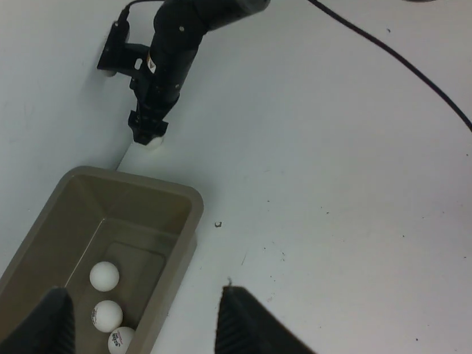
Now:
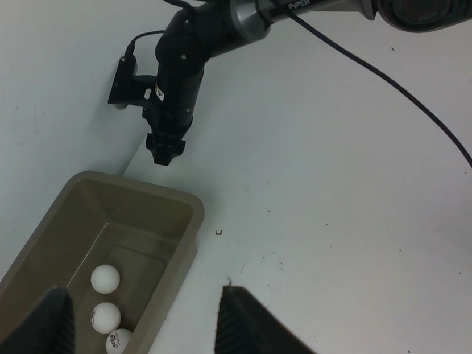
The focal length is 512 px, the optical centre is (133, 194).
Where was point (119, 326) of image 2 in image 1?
[121, 324]
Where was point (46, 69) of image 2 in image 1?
[36, 64]
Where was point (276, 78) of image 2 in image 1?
[270, 65]
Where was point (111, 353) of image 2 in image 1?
[113, 351]
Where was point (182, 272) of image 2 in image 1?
[183, 267]
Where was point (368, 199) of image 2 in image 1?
[368, 185]
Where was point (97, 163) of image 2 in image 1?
[91, 158]
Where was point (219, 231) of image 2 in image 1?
[218, 224]
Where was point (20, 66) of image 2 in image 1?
[9, 62]
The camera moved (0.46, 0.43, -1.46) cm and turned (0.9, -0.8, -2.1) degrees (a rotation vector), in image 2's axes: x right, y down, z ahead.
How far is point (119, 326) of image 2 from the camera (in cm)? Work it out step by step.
Match in image 1: (121, 324)
Lens distortion: small
Without the rotation = (121, 324) rotated by (-0.9, 0.8, 2.1) degrees = (123, 332)
Parallax in y = 332 - 326 = 6 px, too small to triangulate
Depth by eye ≈ 68.8 cm
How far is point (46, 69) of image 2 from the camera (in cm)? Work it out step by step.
Match in image 1: (36, 64)
Lens distortion: small
Without the rotation = (36, 64) rotated by (-0.9, 0.8, 2.1) degrees = (48, 70)
Parallax in x = 48 - 46 = 2 px, too small to triangulate
Depth by eye ≈ 66.5 cm
